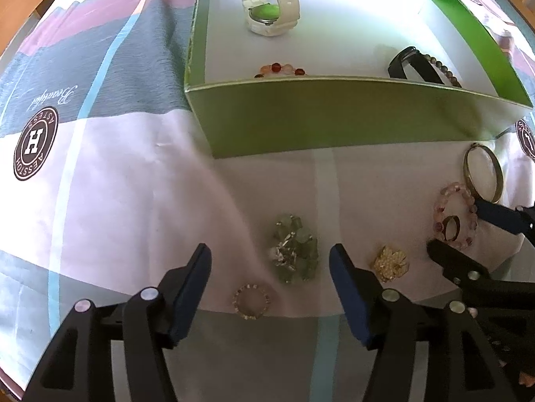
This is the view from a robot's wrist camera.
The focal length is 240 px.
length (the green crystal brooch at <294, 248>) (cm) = 4
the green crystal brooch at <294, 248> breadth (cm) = 3
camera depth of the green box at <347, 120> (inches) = 5
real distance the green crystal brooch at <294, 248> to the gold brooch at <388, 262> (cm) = 6
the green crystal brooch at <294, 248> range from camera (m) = 0.14
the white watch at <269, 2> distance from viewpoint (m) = 0.18
